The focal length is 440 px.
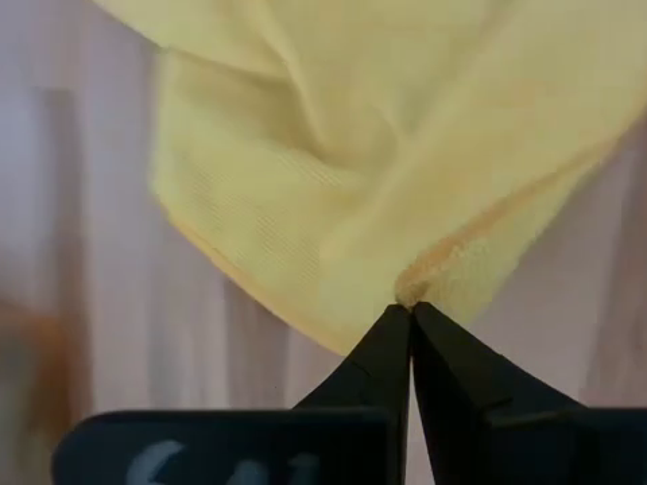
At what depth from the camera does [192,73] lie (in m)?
0.20

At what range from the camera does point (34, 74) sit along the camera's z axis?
10.02 inches

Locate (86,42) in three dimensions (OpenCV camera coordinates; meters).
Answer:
(-0.120, -0.102, 0.235)

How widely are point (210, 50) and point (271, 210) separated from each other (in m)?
0.07

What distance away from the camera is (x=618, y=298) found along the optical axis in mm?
153

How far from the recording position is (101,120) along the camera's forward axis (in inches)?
9.48

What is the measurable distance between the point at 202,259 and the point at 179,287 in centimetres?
2.3

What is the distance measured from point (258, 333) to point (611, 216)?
16.6 cm

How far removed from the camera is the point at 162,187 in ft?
0.69

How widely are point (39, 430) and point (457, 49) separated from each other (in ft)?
1.02

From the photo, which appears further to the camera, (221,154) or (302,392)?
(302,392)

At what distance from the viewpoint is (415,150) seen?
0.16 metres

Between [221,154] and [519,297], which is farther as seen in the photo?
[221,154]

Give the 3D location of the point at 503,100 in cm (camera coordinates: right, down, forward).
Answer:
(6.4, -5.0, 14.9)

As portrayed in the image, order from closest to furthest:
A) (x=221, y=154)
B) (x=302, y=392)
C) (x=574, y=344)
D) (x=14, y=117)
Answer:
(x=574, y=344), (x=221, y=154), (x=302, y=392), (x=14, y=117)

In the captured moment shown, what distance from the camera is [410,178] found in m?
0.16

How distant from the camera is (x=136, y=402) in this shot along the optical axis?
0.27 m

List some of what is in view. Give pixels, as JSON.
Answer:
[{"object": "yellow towel", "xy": [406, 286]}]
